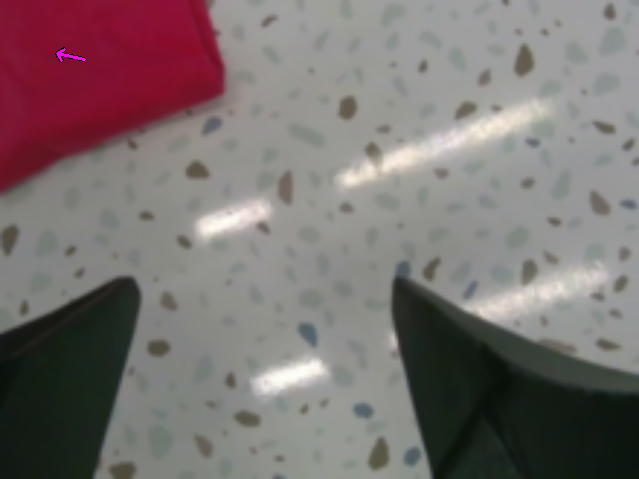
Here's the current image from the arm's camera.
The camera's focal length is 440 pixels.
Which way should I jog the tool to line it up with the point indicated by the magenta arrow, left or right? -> In the photo, the point indicated by the magenta arrow is found to the left of the gripper.
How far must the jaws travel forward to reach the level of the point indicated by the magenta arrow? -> Projected onto the approach axis, the distance from the fingertips to the point indicated by the magenta arrow comes to 241 mm.
